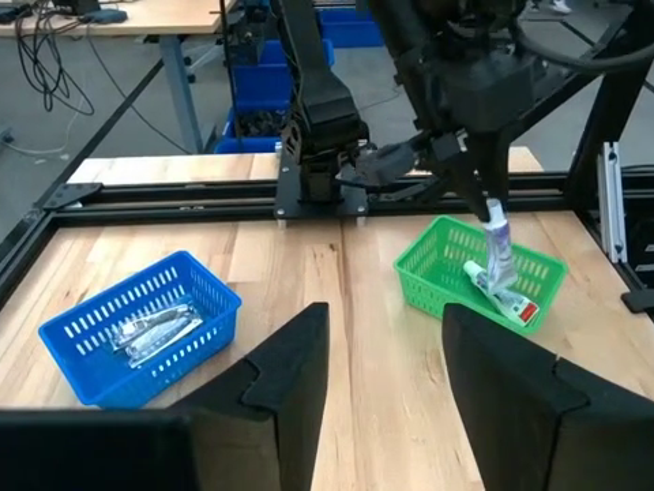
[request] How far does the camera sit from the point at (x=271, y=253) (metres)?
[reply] Estimated at 0.564 metres.
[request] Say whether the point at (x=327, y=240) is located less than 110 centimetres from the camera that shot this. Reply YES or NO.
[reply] YES.
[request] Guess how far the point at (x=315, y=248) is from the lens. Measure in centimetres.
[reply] Its depth is about 56.8 centimetres.
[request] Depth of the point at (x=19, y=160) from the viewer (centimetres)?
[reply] The point at (x=19, y=160) sits about 250.2 centimetres away.
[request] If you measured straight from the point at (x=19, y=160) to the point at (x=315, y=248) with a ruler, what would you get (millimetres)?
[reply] Approximately 2604 millimetres.
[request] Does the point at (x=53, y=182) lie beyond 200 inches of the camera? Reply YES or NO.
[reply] NO.
